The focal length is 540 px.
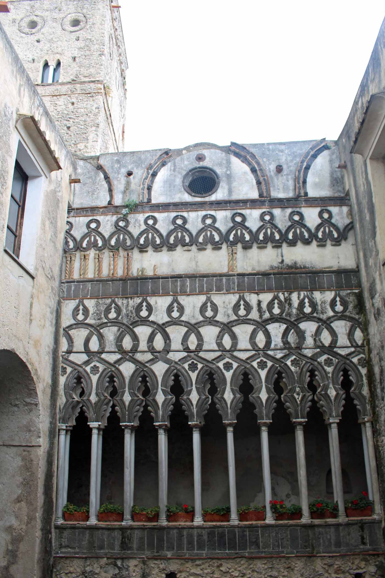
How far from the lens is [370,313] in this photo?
8336mm

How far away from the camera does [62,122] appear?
48.0 ft

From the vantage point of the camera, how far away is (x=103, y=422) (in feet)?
28.5

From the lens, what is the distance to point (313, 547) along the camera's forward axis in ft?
25.5

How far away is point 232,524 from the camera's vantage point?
796 centimetres

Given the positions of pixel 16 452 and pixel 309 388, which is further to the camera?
pixel 309 388

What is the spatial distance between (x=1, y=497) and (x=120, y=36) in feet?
50.0

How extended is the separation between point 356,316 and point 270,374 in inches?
67.3

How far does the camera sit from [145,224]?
31.7 ft

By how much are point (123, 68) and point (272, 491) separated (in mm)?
14900

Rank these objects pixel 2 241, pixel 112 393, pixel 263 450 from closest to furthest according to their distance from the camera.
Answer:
pixel 2 241, pixel 263 450, pixel 112 393

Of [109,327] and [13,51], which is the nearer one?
[13,51]

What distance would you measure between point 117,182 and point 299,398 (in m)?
5.11

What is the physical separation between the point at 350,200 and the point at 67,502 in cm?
693

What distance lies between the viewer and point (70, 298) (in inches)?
365

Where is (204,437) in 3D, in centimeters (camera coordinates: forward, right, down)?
(1048, 22, 289)

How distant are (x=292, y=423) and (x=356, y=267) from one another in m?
2.99

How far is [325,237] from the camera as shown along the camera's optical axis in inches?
367

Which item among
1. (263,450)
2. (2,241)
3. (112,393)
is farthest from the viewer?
(112,393)

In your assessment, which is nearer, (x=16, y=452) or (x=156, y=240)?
(x=16, y=452)

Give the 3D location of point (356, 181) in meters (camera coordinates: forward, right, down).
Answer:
(8.92, 2.73, -1.78)

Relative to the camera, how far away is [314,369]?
28.1 feet

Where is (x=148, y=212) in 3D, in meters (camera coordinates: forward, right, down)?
(9.75, -0.80, -1.38)
